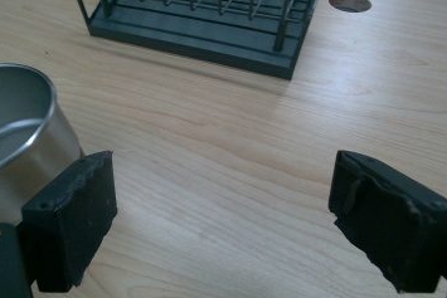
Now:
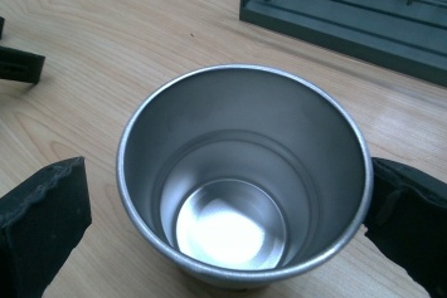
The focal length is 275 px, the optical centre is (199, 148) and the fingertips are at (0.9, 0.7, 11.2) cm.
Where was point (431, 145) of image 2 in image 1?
[221, 112]
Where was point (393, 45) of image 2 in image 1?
[209, 44]
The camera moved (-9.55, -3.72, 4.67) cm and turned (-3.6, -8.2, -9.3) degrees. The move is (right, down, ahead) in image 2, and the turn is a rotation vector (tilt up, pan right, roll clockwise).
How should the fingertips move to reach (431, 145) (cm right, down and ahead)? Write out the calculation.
In image 1: (221, 112)
Lens distortion: small
Corrected for the turn = (221, 112) rotated by (3.6, 8.2, 9.3) degrees = (269, 101)
Shift in x = 269 − 431 = -162 px
Pixels from centre = 269 − 199 = 70 px
Depth = (focal length × move right − pixels from centre × move ahead) / shift = (275 × (-9.55) − 70 × 4.67) / (-162) = (-2626.25 − 326.9) / (-162) = -2953.15 / (-162) = 18.2 cm
Right of the camera ≈ 15.5 cm
Down from the camera ≈ -0.2 cm
From the fingertips = (right, down, depth) − fingertips = (15.5, -0.2, 18.2) − (0.9, 0.7, 11.2) = (14.6, -0.9, 7.0) cm
Would closing now pinch that exact spot? no
